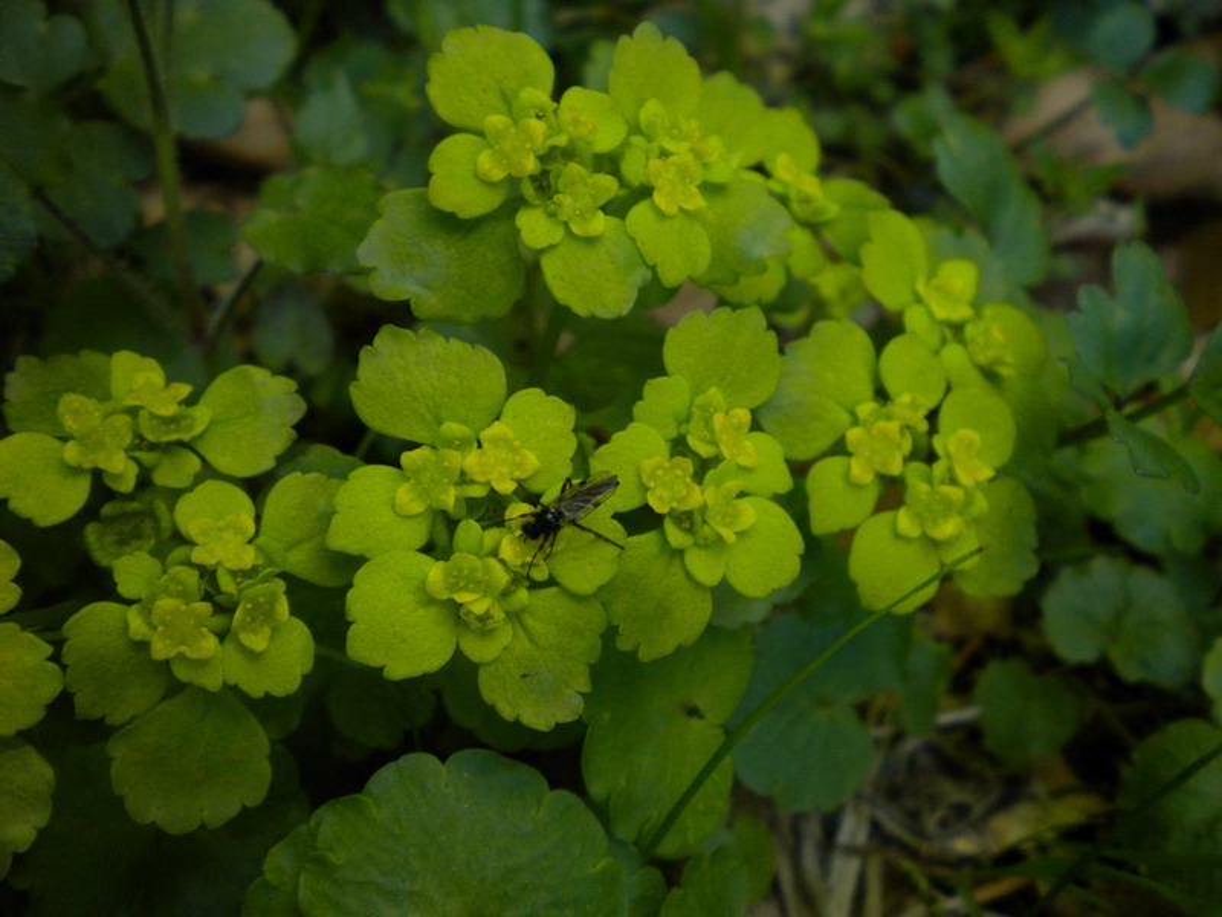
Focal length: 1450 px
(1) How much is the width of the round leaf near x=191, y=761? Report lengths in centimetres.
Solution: 1.2 cm.
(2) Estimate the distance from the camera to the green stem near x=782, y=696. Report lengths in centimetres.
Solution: 12.1 cm.
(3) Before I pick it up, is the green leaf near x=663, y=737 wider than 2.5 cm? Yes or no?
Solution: No.
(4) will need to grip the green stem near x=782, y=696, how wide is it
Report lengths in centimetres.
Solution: 0.1 cm.
